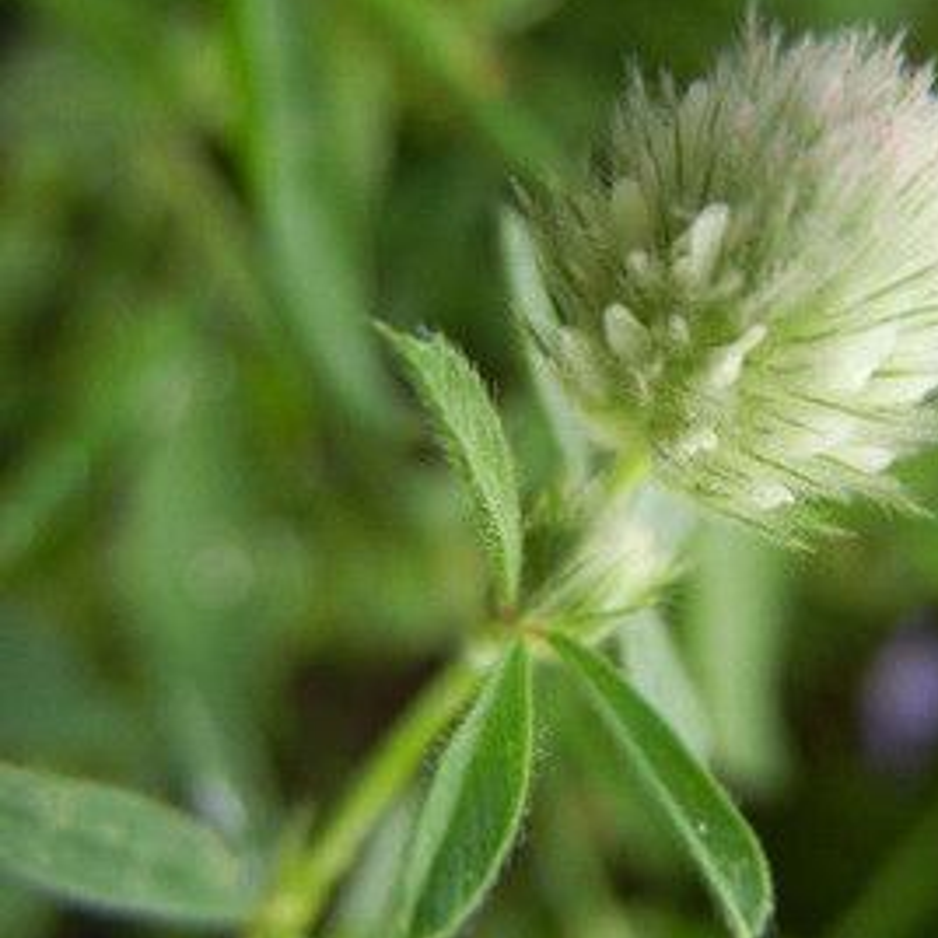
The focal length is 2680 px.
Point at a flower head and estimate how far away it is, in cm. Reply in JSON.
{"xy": [775, 274], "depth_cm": 6.9}
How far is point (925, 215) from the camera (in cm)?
6.9
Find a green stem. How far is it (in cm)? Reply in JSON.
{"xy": [376, 792], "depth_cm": 7.9}
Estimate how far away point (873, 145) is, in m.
0.068
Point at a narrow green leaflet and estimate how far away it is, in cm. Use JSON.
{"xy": [680, 792], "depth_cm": 7.4}
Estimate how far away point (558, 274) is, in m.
0.070
